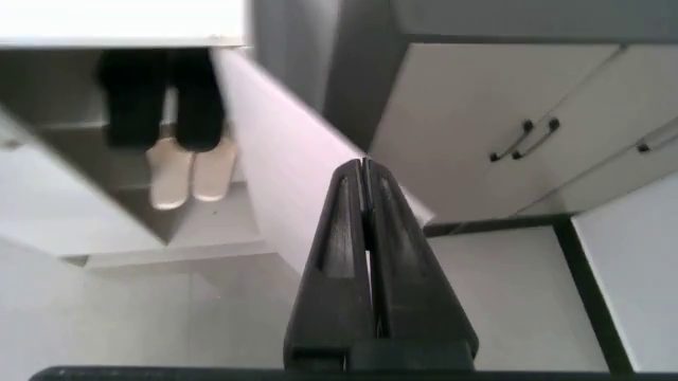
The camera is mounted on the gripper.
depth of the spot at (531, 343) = 109.2 cm.
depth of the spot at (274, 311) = 103.6 cm.
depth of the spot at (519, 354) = 107.6 cm.
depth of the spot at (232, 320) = 103.1 cm.
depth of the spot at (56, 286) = 100.0 cm.
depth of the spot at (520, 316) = 111.8 cm.
